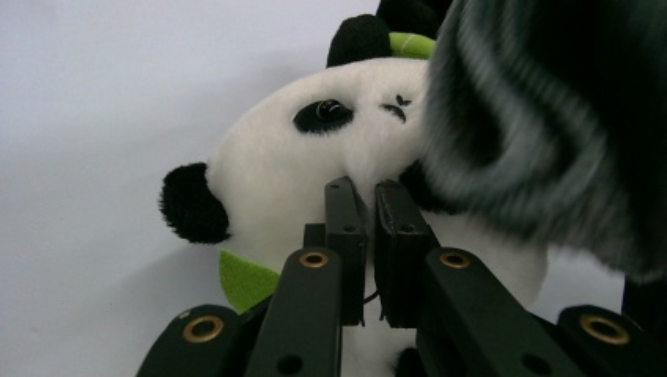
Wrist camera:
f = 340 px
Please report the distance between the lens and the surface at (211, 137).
Approximately 21.7 cm
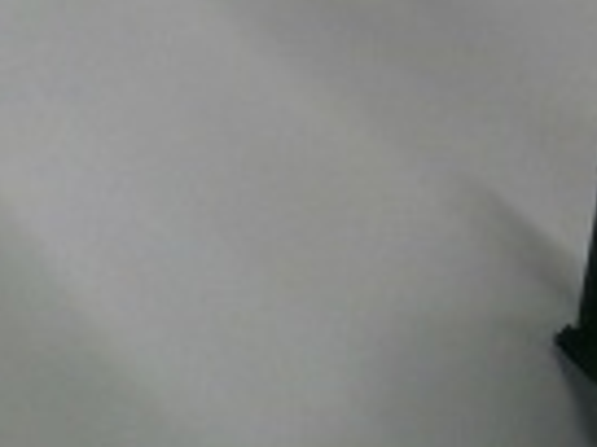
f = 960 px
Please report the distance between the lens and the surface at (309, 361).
Approximately 10.3 cm
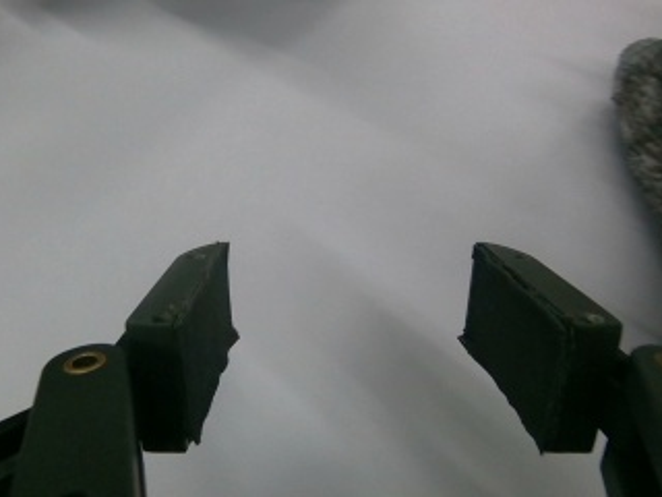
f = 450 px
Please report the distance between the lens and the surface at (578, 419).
Approximately 7.2 cm
